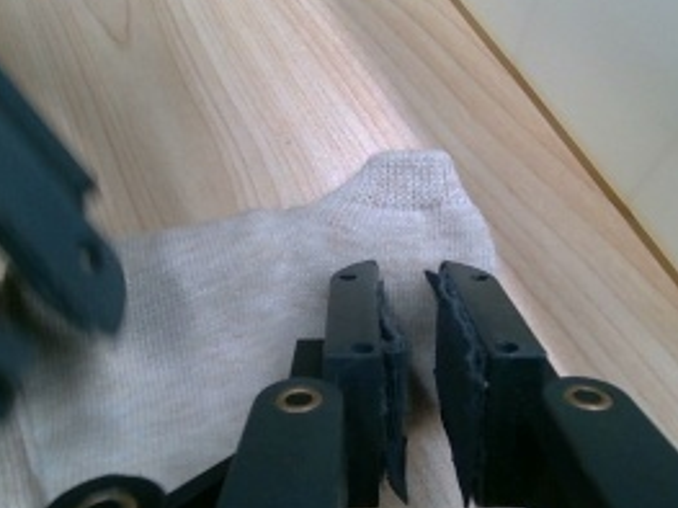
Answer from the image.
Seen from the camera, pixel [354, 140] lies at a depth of 15.8 centimetres.
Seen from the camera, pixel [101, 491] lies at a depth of 5.2 centimetres.
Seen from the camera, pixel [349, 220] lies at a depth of 9.7 centimetres.
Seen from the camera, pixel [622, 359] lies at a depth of 12.9 centimetres.
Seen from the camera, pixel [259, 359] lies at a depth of 9.6 centimetres.
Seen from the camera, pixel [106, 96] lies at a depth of 15.9 centimetres.
